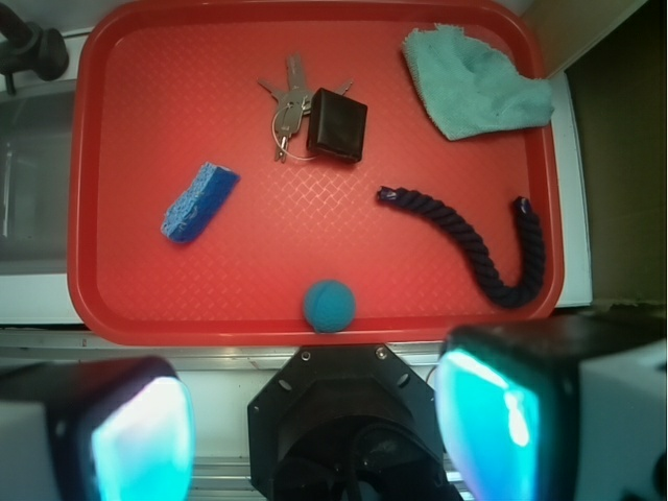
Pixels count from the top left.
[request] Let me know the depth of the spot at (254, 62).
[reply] roughly 29.3cm
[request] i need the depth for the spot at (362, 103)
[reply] roughly 26.3cm
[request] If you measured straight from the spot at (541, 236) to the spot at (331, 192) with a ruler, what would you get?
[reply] roughly 17.6cm
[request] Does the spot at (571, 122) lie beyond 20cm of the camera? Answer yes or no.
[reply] yes
